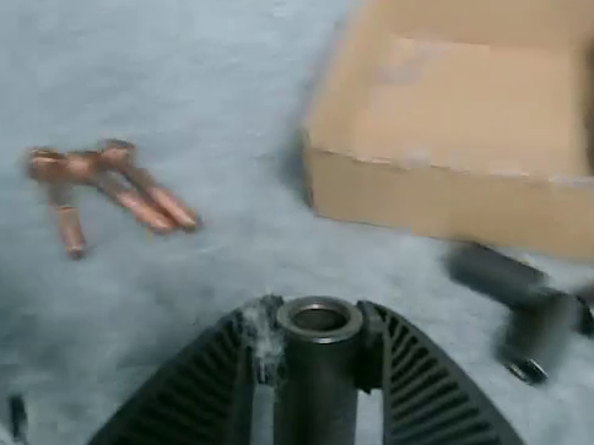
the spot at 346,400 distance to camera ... 11 centimetres.
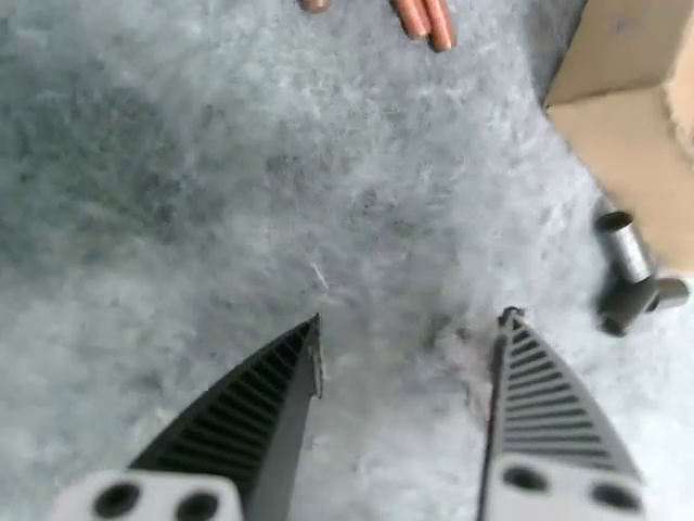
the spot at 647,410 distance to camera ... 29 centimetres.
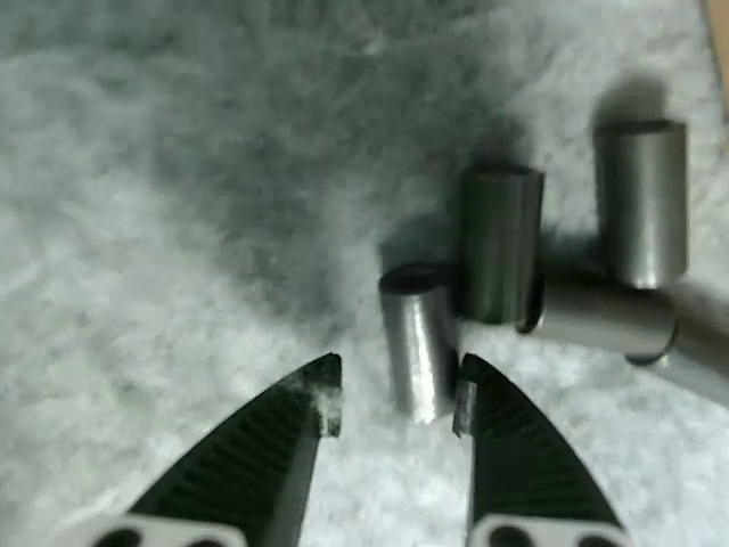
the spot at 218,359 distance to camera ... 13 centimetres.
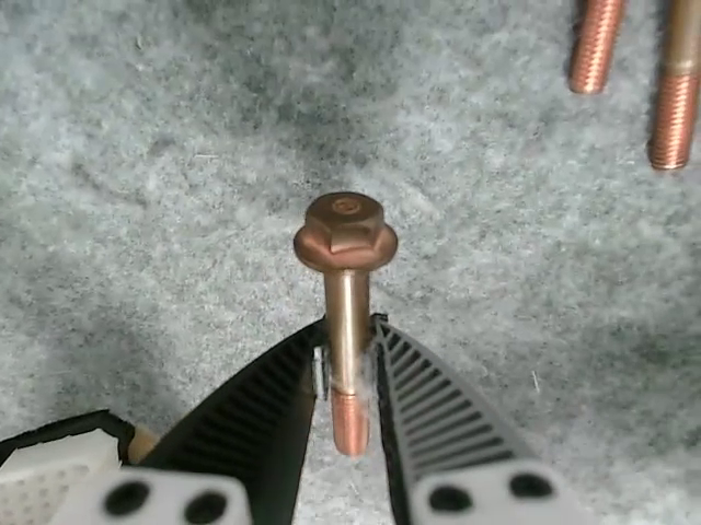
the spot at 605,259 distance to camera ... 16 centimetres.
